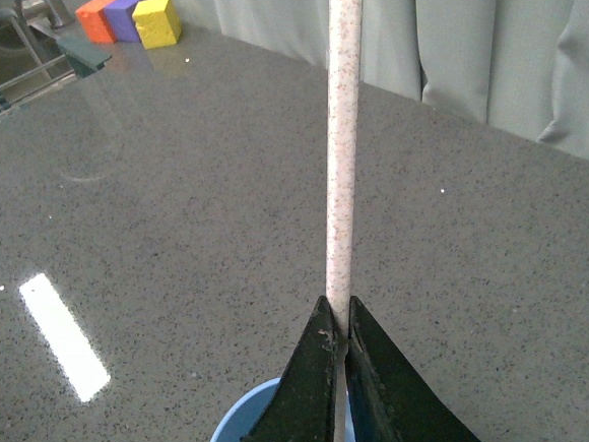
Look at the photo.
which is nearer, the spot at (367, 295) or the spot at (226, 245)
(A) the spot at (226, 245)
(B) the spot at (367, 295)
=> B
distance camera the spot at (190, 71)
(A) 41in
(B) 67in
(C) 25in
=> C
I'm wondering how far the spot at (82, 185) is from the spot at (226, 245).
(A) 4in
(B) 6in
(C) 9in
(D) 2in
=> C
